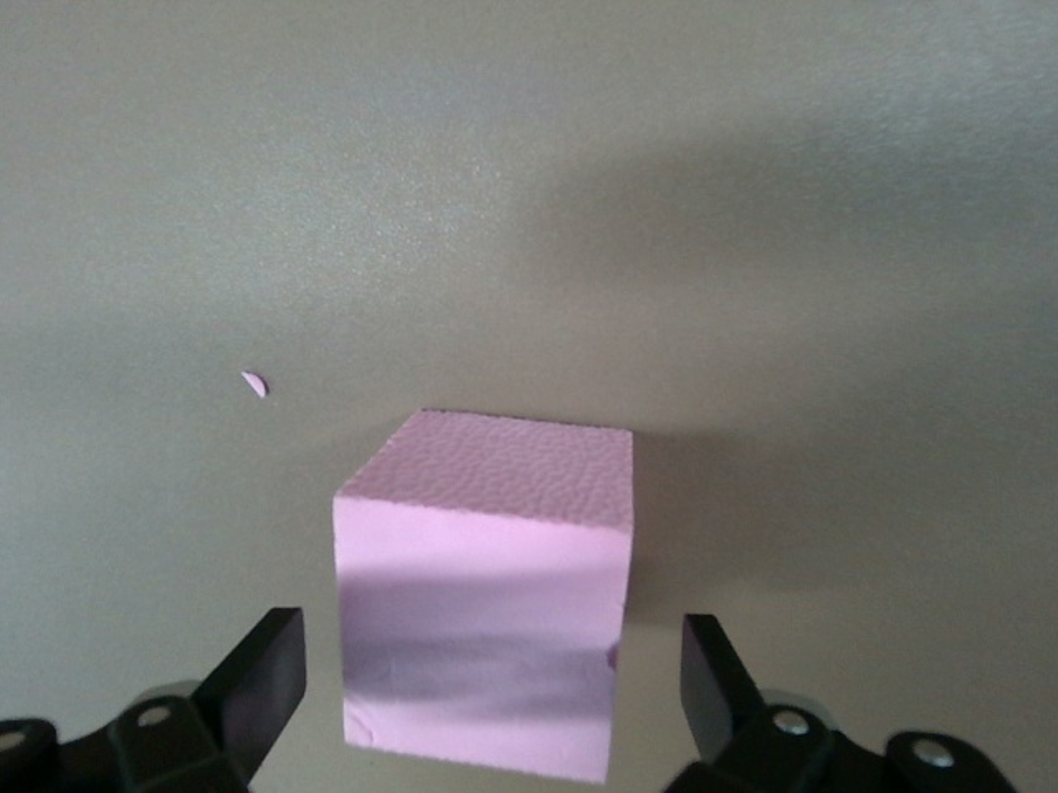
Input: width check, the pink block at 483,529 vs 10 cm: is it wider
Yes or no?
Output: no
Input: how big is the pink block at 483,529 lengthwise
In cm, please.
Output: Around 8.2 cm long.
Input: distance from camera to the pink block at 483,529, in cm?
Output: Looks like 12.4 cm.
